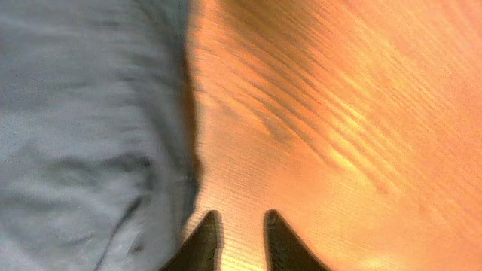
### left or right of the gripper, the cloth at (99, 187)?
left

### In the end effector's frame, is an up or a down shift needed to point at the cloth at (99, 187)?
down

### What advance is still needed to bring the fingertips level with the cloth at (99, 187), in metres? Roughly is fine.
0.11 metres

